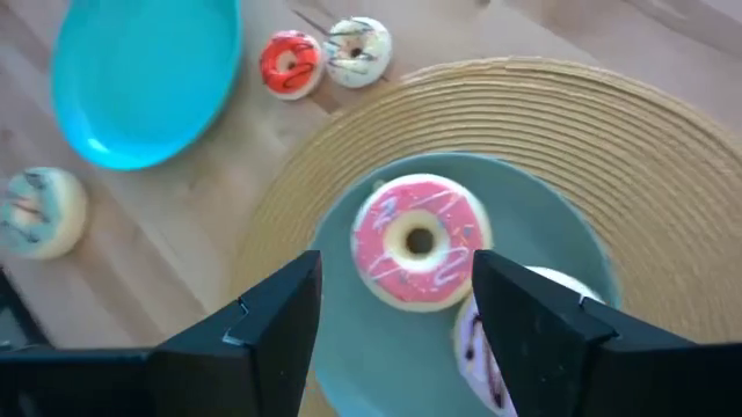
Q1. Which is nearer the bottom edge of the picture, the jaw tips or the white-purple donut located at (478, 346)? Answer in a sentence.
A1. The white-purple donut located at (478, 346) is closer to the bottom edge than the jaw tips.

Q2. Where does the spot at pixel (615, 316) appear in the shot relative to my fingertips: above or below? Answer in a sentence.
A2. The spot at pixel (615, 316) appears below the fingertips in the shot.

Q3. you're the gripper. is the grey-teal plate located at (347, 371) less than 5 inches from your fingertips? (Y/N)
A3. N

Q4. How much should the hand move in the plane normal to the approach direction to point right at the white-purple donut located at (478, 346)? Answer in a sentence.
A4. It needs 1.9 inches to the right and 3.4 inches down.

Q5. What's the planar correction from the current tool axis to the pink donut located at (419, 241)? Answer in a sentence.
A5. To line the gripper up with the pink donut located at (419, 241) in its own frame, it should move 0.8 inches to the right and 1.7 inches down.

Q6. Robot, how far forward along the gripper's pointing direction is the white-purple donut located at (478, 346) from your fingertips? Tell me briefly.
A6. Approximately 2.7 inches.

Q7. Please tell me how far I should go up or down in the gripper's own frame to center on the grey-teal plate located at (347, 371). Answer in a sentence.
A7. In the tool frame, the vertical correction needed to align with the grey-teal plate located at (347, 371) is 5.5 inches down.

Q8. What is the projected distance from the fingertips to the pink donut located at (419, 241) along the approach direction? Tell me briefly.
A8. Looks like 4.3 inches.

